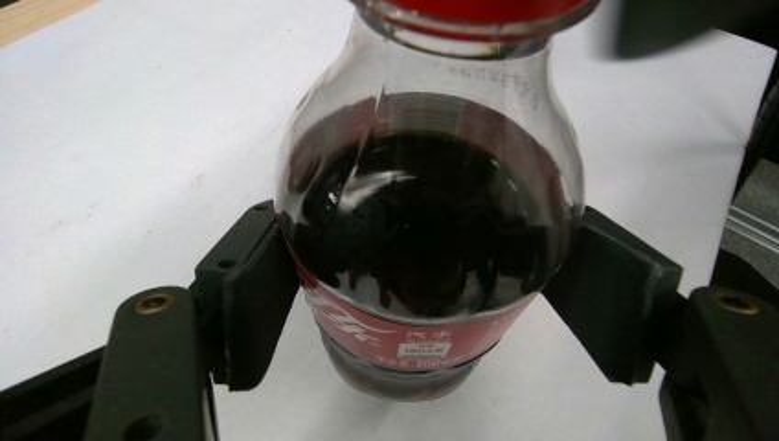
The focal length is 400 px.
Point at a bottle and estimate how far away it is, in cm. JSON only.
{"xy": [430, 193], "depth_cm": 6.8}
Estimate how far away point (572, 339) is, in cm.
20.1
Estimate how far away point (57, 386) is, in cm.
5.8
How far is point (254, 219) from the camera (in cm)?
9.2
